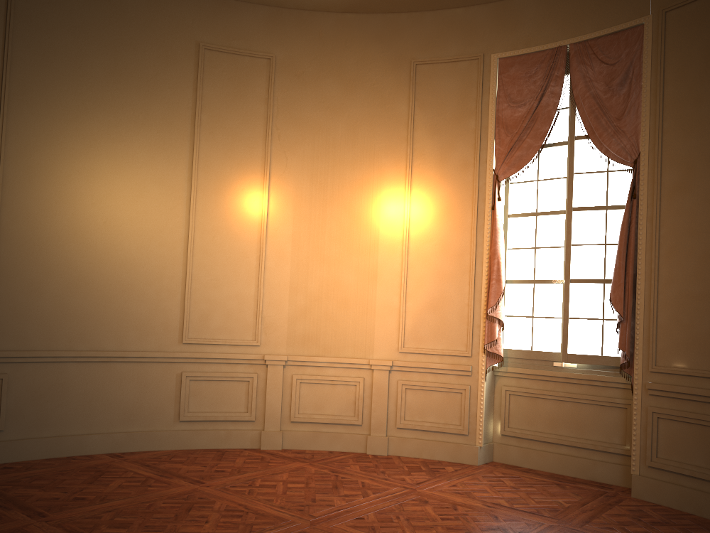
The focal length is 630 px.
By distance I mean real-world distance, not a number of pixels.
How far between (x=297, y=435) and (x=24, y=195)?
312 centimetres

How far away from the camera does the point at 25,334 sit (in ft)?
17.2

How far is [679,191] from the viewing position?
462 cm

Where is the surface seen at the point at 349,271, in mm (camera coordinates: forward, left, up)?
(6098, 50, -46)

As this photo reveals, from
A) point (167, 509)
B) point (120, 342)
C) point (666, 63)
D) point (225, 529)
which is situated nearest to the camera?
point (225, 529)

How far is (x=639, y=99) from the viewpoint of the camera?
196 inches

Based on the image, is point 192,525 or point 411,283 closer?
point 192,525

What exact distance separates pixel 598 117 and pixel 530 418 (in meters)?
2.67

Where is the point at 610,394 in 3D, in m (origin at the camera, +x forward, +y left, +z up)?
(5.13, -2.13, -1.06)

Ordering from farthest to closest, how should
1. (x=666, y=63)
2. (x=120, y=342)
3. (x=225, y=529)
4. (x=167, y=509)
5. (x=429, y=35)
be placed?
1. (x=429, y=35)
2. (x=120, y=342)
3. (x=666, y=63)
4. (x=167, y=509)
5. (x=225, y=529)

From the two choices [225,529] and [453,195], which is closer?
[225,529]

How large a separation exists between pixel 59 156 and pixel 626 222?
184 inches

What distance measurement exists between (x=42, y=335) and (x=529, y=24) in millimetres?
4998

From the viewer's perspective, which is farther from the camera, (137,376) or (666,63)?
(137,376)

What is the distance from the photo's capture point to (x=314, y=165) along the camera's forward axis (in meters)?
6.20

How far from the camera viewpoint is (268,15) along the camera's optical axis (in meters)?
6.28

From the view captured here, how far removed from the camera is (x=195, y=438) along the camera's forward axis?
5814 millimetres

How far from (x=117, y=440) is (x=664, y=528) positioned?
4.41 meters

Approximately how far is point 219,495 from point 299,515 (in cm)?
71

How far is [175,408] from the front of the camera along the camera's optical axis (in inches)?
229

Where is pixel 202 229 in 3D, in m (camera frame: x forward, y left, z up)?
(5.99, 1.42, 0.34)

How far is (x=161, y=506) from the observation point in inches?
161

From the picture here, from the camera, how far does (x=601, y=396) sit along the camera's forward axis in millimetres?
5151
